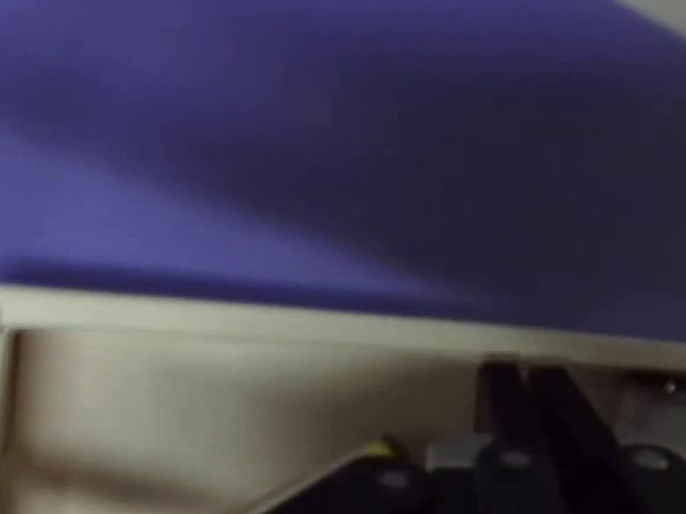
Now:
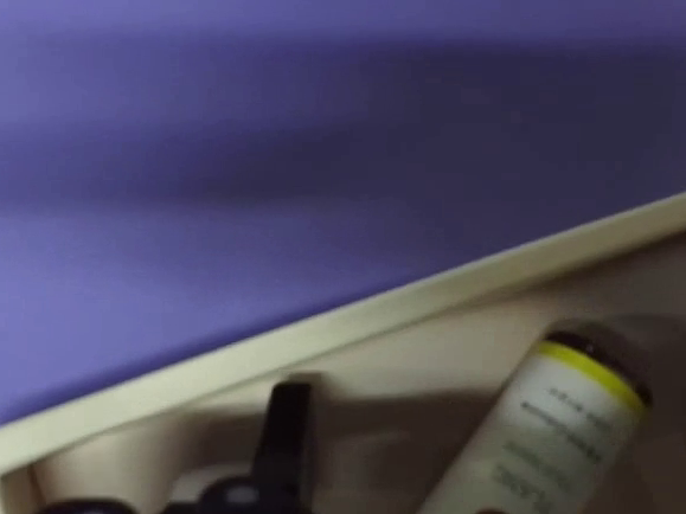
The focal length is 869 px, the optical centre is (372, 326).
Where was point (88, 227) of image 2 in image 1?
[132, 168]
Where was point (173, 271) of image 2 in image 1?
[189, 234]
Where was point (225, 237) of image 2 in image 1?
[245, 223]
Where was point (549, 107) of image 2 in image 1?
[552, 222]
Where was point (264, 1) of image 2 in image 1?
[360, 35]
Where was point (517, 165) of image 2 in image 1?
[506, 259]
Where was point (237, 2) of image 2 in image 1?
[337, 26]
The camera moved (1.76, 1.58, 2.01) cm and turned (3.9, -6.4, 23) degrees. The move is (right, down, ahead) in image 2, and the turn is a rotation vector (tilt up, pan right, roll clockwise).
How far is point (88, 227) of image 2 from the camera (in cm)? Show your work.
In image 1: (132, 168)
Lens distortion: small
With the camera's turn undone = (132, 168) rotated by (-3.9, 6.4, -23) degrees = (203, 314)
Parallax in x = 203 - 88 = 115 px
Pixels from centre = 203 - 372 = -169 px
Depth = (focal length * move right - pixels from centre * move ahead) / parallax = (869 * 1.76 - (-169) * 2.01) / 115 = (1529.44 - (-339.69)) / 115 = 1869.13 / 115 = 16.3 cm
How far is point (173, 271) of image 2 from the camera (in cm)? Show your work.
In image 1: (189, 234)
Lens distortion: small
With the camera's turn undone = (189, 234) rotated by (-3.9, 6.4, -23) degrees = (277, 351)
Parallax in x = 277 - 173 = 104 px
Pixels from centre = 277 - 372 = -95 px
Depth = (focal length * move right - pixels from centre * move ahead) / parallax = (869 * 1.76 - (-95) * 2.01) / 104 = (1529.44 - (-190.95)) / 104 = 1720.39 / 104 = 16.5 cm
